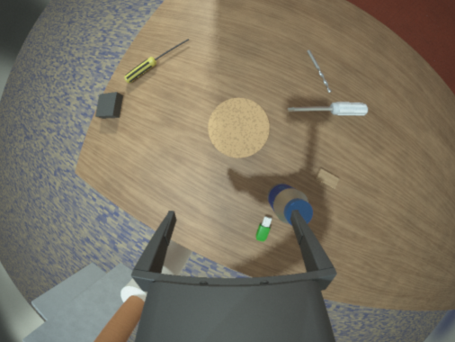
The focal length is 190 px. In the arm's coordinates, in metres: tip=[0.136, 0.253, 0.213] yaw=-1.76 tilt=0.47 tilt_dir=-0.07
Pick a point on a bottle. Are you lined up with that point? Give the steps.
Bottle: at (285, 200)
Where the gripper would land: (238, 191)
Error right in the image ≈ 0.056 m
Error up in the image ≈ 0.004 m
Image right, in the arm's axes = (cos(yaw), sin(yaw)) = (cos(-1.76), sin(-1.76)) = (-0.188, -0.982)
Image up, in the arm's axes = (-sin(yaw), cos(yaw)) = (0.982, -0.188)
Move = error right × image right + error up × image up = 0.056 × (-0.188, -0.982) + 0.004 × (0.982, -0.188) = (-0.007, -0.056) m
Goal = tip + move = (0.136, 0.253) + (-0.007, -0.056) = (0.129, 0.197) m
Length of the move = √((-0.007)² + (-0.056)²) = 0.056 m
Lined up (within 0.02 m)? 0.056 ≥ 0.02, so no
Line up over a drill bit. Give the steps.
Drill bit: at (317, 67)
Where the gripper would land: (238, 191)
Error right in the image ≈ 0.144 m
Error up in the image ≈ 0.215 m
Image right, in the arm's axes = (cos(yaw), sin(yaw)) = (cos(-1.76), sin(-1.76)) = (-0.188, -0.982)
Image up, in the arm's axes = (-sin(yaw), cos(yaw)) = (0.982, -0.188)
Move = error right × image right + error up × image up = 0.144 × (-0.188, -0.982) + 0.215 × (0.982, -0.188) = (0.184, -0.182) m
Goal = tip + move = (0.136, 0.253) + (0.184, -0.182) = (0.320, 0.071) m
Length of the move = √(0.184² + (-0.182)²) = 0.259 m
Lined up to begin with (within 0.02 m)? 0.259 ≥ 0.02, so no
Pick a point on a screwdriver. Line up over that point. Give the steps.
Screwdriver: at (337, 108)
Where the gripper would land: (238, 191)
Error right in the image ≈ 0.166 m
Error up in the image ≈ 0.135 m
Image right, in the arm's axes = (cos(yaw), sin(yaw)) = (cos(-1.76), sin(-1.76)) = (-0.188, -0.982)
Image up, in the arm's axes = (-sin(yaw), cos(yaw)) = (0.982, -0.188)
Move = error right × image right + error up × image up = 0.166 × (-0.188, -0.982) + 0.135 × (0.982, -0.188) = (0.101, -0.188) m
Goal = tip + move = (0.136, 0.253) + (0.101, -0.188) = (0.237, 0.065) m
Length of the move = √(0.101² + (-0.188)²) = 0.213 m
Lined up to begin with (within 0.02 m)? 0.213 ≥ 0.02, so no
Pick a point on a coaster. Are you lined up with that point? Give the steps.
Coaster: at (238, 128)
Where the gripper would land: (238, 191)
Error right in the image ≈ 0.001 m
Error up in the image ≈ 0.101 m
Image right, in the arm's axes = (cos(yaw), sin(yaw)) = (cos(-1.76), sin(-1.76)) = (-0.188, -0.982)
Image up, in the arm's axes = (-sin(yaw), cos(yaw)) = (0.982, -0.188)
Move = error right × image right + error up × image up = 0.001 × (-0.188, -0.982) + 0.101 × (0.982, -0.188) = (0.099, -0.020) m
Goal = tip + move = (0.136, 0.253) + (0.099, -0.020) = (0.235, 0.233) m
Length of the move = √(0.099² + (-0.020)²) = 0.101 m
Lined up (within 0.02 m)? 0.101 ≥ 0.02, so no
